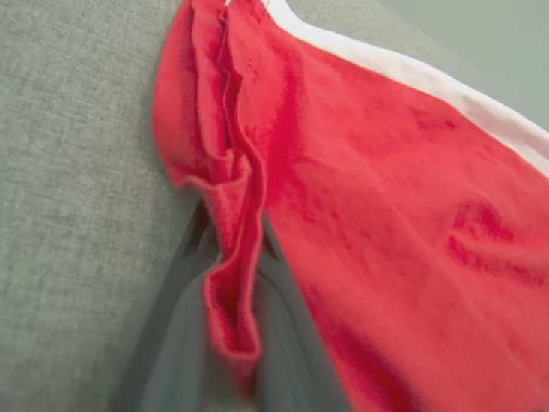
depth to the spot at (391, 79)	18 cm.
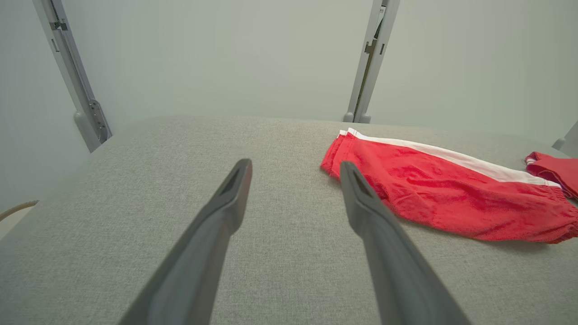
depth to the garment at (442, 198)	28 cm.
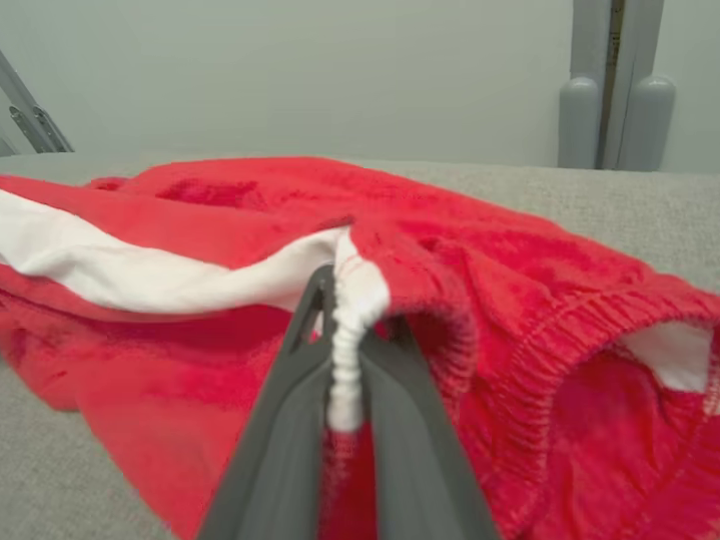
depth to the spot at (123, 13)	66 cm.
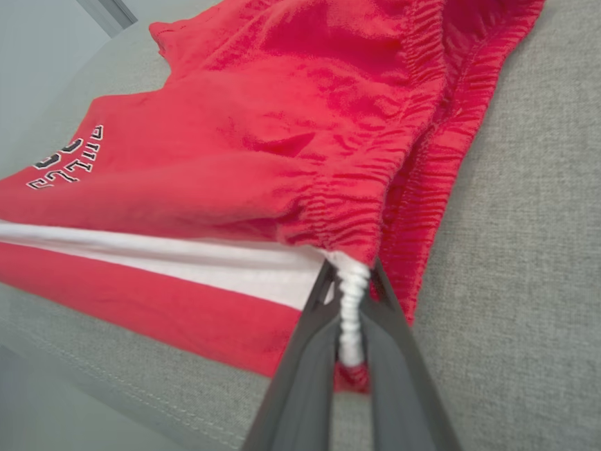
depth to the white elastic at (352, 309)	8 cm.
